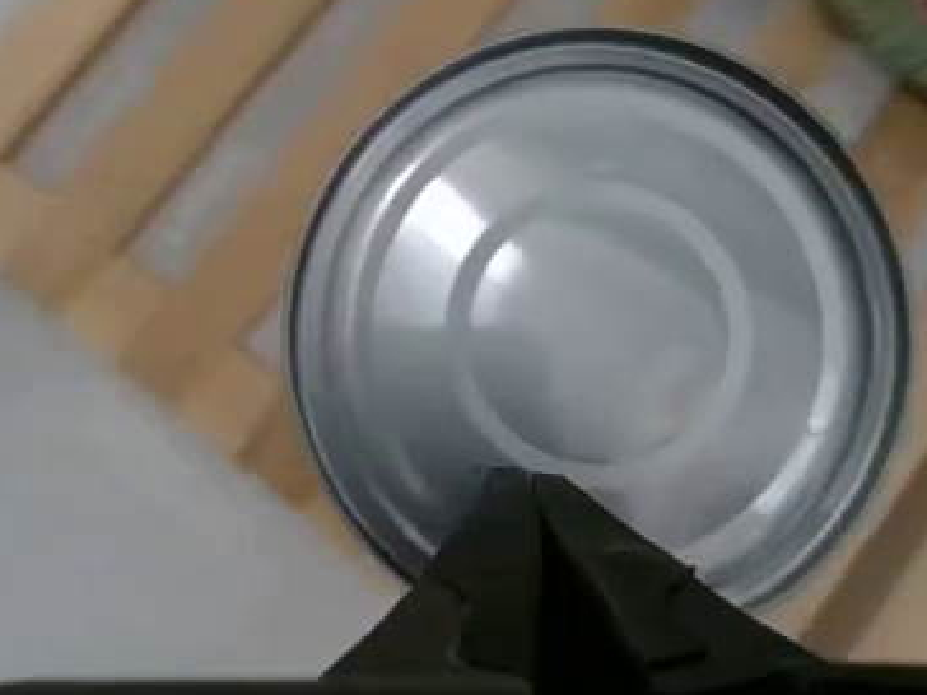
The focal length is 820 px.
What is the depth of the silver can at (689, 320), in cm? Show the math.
Actual span ≈ 8.6 cm
Opposite edges: (293, 284), (909, 341)
Apparent span = √((909 − 293)² + (341 − 284)²) = 619 px
Depth = focal length × actual span ÷ apparent span = 820 × 8.6 ÷ 619 = 11.4 cm
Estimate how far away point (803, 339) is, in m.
0.114
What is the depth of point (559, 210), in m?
0.115
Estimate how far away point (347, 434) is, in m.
0.113
